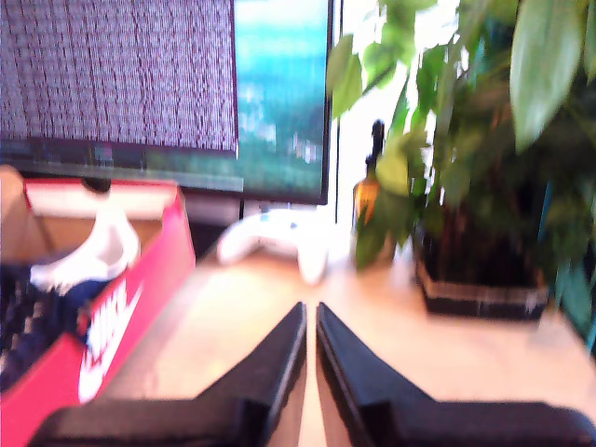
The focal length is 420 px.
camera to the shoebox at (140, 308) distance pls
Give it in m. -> It's about 0.419 m away.
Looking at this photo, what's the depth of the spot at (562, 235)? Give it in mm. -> The depth is 405 mm.
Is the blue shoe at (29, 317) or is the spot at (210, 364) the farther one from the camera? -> My answer is the spot at (210, 364).
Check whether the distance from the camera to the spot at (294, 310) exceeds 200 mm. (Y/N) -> N.
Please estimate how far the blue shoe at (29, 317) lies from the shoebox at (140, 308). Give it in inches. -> 3.9 in or so.
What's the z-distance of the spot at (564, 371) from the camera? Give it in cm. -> That's 39.4 cm.
